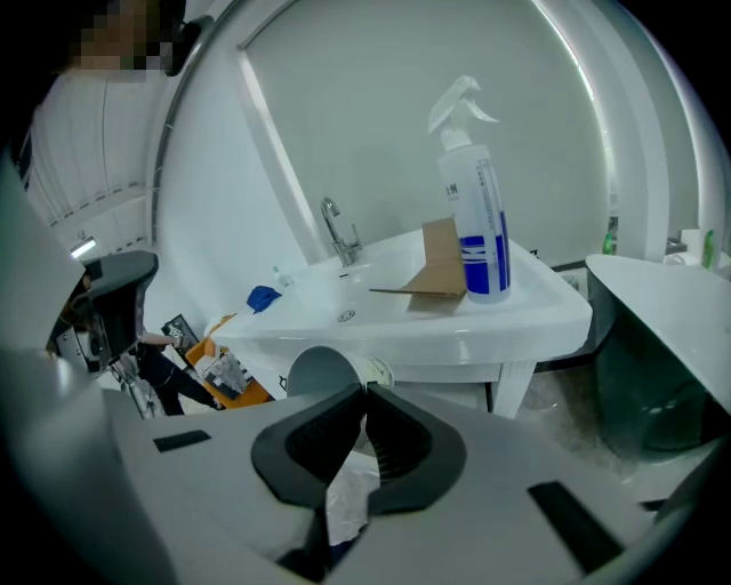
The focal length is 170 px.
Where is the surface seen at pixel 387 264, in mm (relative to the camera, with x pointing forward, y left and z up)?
(585, -79, 124)

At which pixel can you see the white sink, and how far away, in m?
(458,331), 0.151 m

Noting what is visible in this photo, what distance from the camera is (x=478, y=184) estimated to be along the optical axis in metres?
0.13

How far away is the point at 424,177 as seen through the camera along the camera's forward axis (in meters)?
0.61

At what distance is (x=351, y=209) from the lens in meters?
0.80

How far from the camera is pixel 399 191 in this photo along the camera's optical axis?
26.69 inches

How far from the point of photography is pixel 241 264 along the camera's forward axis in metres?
1.09

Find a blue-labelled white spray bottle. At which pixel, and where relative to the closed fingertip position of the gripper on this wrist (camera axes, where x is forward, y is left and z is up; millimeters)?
(478, 229), offset (54, -130, 131)

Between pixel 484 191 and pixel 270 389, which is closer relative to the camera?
pixel 484 191

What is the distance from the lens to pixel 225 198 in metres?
0.83

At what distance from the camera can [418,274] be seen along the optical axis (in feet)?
1.16

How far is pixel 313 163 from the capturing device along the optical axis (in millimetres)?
725

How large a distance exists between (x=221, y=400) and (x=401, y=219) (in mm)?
1452

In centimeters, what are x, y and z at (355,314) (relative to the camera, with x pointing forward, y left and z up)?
(60.8, 3.2, -5.2)

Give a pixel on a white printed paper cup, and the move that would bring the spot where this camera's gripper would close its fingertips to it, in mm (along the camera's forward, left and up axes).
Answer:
[326,370], offset (31, 26, -7)

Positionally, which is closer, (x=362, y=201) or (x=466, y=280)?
(x=466, y=280)

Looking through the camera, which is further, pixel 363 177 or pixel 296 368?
pixel 363 177

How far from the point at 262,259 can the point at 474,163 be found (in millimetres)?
1136

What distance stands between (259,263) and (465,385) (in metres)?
1.20

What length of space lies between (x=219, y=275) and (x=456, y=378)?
1905 mm
